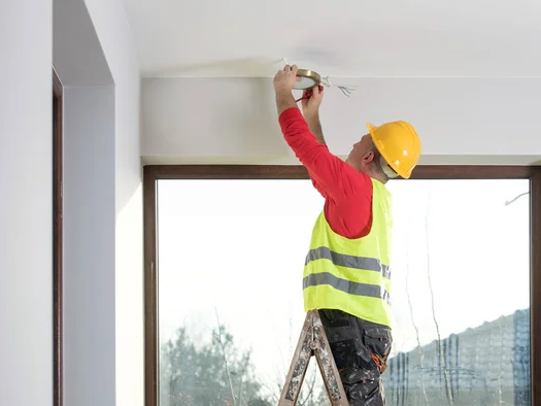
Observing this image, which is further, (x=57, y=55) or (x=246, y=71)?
(x=246, y=71)

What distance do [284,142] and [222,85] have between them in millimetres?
376

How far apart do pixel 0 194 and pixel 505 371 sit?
3.36m

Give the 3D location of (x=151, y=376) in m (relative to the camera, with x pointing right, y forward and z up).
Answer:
(-0.53, 3.94, -0.78)

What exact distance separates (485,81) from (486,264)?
0.86 m

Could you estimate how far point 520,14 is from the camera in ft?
9.99

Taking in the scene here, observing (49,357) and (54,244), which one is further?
(54,244)

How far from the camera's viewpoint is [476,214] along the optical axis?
411cm

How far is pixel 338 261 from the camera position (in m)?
3.09

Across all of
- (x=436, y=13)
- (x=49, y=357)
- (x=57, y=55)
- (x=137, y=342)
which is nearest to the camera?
(x=49, y=357)

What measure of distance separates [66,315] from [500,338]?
2236 millimetres

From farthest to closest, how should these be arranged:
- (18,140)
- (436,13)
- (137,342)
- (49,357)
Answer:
1. (137,342)
2. (436,13)
3. (49,357)
4. (18,140)

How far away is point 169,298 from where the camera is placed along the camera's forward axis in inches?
158

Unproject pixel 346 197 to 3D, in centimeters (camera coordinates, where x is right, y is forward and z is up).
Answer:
(26, 298, 2)

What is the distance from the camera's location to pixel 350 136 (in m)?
3.79

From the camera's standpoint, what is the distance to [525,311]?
409 centimetres

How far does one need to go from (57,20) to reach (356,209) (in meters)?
1.28

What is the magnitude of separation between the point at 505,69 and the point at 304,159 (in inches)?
46.3

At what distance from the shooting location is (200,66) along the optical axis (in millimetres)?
3657

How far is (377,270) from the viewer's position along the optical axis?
10.0 feet

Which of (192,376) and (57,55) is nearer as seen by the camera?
(57,55)

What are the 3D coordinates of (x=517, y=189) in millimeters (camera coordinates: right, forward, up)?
(1162, 4118, 65)

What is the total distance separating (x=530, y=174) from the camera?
407 centimetres
